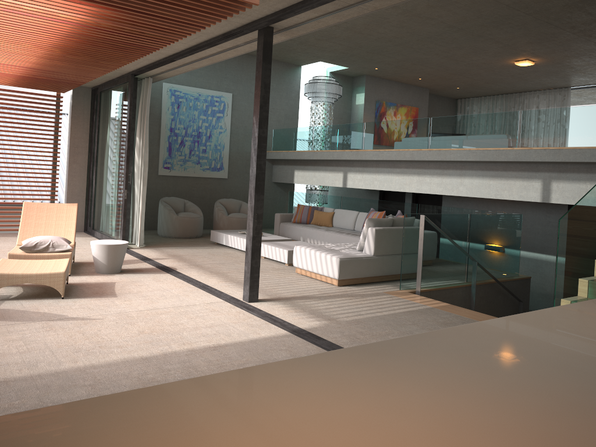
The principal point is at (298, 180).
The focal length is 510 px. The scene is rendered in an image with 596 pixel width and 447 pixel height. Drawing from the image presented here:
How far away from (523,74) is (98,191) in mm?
10537

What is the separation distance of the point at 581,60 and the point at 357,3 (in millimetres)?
9002

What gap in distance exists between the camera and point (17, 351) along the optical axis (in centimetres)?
375

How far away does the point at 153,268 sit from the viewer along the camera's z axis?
7141 millimetres

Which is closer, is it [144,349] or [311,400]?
[311,400]

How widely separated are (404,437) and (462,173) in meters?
8.03

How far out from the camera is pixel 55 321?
177 inches

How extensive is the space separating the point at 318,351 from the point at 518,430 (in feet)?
10.7

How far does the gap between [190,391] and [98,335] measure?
11.5 feet

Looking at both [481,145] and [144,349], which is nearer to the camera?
[144,349]

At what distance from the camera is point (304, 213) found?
10625 millimetres

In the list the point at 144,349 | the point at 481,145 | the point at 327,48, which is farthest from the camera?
the point at 327,48

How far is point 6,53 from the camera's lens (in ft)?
22.2

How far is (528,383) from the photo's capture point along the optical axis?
1.24 metres

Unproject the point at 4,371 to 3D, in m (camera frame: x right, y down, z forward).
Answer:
(-1.93, 1.25, 3.38)

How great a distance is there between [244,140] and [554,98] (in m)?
8.97

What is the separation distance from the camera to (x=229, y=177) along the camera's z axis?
12.5m

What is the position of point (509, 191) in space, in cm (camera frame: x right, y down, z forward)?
(322, 17, 783)

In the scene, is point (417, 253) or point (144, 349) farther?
point (417, 253)

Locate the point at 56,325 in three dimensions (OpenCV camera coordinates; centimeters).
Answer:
(-207, 124, 440)

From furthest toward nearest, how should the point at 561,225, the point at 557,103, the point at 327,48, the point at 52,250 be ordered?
the point at 557,103 > the point at 327,48 > the point at 52,250 > the point at 561,225

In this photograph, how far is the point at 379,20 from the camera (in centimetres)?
936

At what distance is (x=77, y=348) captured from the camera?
388cm
